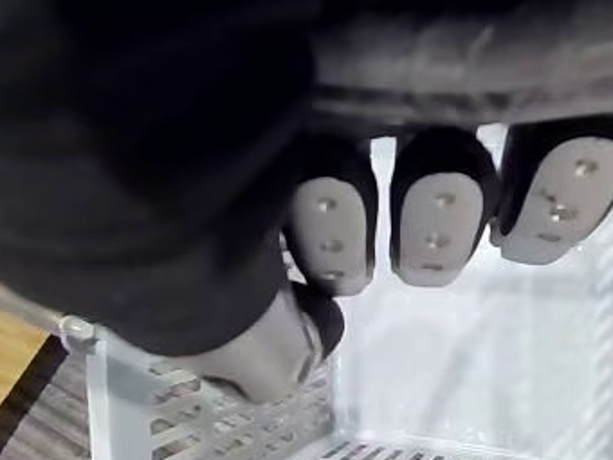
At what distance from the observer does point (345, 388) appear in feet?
1.339

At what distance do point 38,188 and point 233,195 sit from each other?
0.021 meters

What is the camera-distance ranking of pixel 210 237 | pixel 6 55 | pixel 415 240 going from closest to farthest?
1. pixel 6 55
2. pixel 210 237
3. pixel 415 240

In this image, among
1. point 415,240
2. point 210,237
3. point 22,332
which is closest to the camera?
point 210,237

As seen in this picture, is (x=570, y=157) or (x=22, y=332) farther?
(x=22, y=332)

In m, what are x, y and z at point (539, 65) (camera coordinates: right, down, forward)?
(0.027, -0.019, 0.065)

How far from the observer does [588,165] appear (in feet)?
0.268

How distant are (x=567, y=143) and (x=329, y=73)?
35 mm

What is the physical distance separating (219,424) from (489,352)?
0.202 m

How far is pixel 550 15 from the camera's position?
0.209 ft

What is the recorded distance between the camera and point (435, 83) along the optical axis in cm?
6.9

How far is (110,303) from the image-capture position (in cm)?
7.1

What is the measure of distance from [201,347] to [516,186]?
5.9 centimetres

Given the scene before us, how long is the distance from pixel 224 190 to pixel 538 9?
0.041m

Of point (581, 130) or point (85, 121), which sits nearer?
point (85, 121)

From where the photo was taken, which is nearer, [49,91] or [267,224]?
[49,91]

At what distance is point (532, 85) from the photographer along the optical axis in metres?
0.066

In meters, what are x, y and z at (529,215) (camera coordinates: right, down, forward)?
(0.039, -0.002, 0.094)

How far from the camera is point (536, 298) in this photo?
371 millimetres

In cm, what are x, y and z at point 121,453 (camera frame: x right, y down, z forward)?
(-8.5, 10.3, 24.2)

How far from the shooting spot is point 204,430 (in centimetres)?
28.5

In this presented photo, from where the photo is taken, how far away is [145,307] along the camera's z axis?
0.073m
